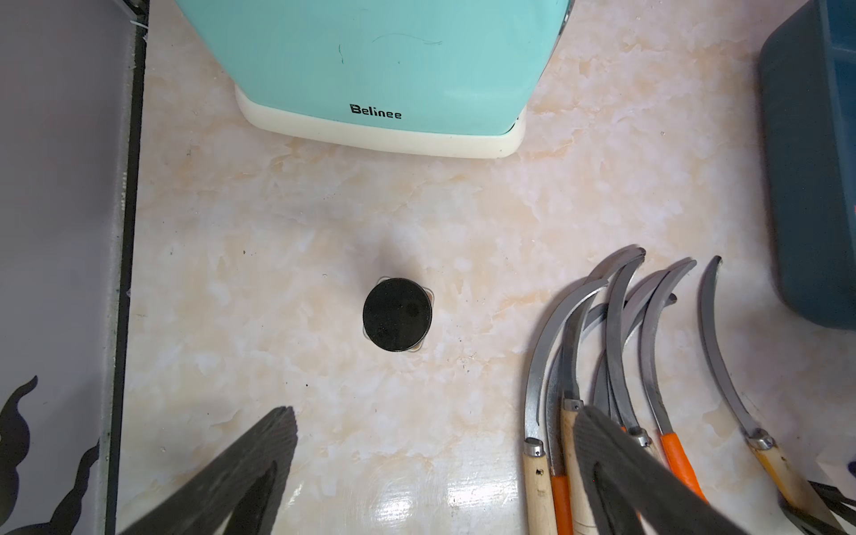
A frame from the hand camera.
> Compute the distance between the fingertips and the black lid @ (398,315). Reply in plain English.
The black lid @ (398,315) sits 8.9 centimeters from the gripper's fingertips.
